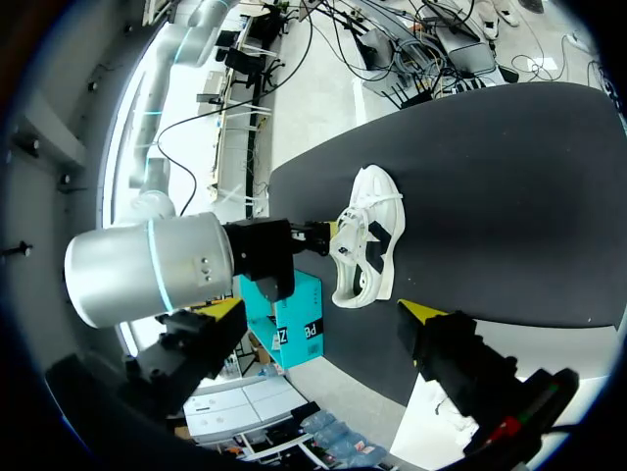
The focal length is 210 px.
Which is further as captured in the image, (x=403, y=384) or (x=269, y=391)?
(x=269, y=391)

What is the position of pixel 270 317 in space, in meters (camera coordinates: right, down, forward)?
(-0.226, 0.414, 0.908)

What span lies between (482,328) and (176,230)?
0.450m

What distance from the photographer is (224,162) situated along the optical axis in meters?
3.114

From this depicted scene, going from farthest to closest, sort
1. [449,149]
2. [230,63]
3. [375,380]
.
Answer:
1. [230,63]
2. [375,380]
3. [449,149]

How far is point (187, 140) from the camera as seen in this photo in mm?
2571

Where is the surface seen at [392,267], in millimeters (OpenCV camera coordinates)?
(152, 75, 400)

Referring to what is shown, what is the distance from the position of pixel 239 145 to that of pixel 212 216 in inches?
142.53

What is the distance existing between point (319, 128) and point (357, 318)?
1805 millimetres

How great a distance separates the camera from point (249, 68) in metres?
2.245

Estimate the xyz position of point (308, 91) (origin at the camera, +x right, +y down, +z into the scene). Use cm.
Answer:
(-11.5, -157.2, 195.8)

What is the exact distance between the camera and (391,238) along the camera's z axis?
38.0 cm

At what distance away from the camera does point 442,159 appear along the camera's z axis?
303mm

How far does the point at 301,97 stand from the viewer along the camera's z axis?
2.075 meters

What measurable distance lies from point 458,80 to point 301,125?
5.779 feet

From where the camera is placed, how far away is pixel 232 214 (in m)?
3.143

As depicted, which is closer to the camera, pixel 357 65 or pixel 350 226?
pixel 350 226

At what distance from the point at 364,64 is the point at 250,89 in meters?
3.214

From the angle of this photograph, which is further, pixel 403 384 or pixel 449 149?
pixel 403 384

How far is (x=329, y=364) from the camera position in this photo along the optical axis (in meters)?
1.867

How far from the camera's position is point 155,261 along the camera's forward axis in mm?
136

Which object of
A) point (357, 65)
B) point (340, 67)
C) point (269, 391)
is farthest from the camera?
point (269, 391)

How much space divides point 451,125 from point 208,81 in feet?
13.316
